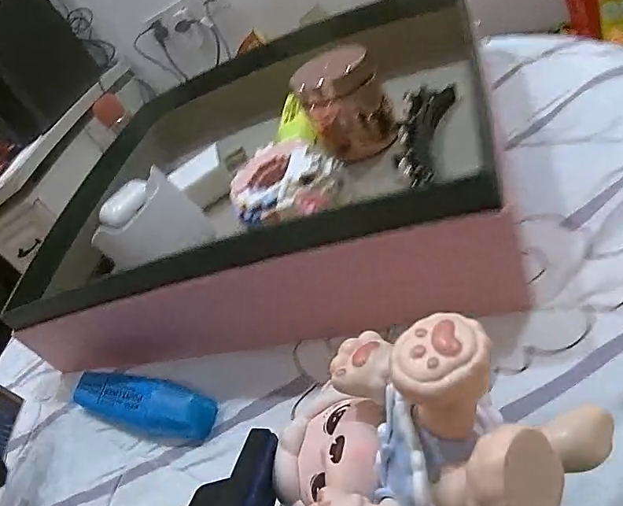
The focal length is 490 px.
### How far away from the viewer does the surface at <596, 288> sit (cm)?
14.8

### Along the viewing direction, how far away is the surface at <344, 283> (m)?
0.168

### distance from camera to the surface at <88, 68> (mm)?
1178

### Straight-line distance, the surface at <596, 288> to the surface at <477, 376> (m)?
0.108

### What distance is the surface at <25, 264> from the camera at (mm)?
1130

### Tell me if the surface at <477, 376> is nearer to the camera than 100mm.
Yep.

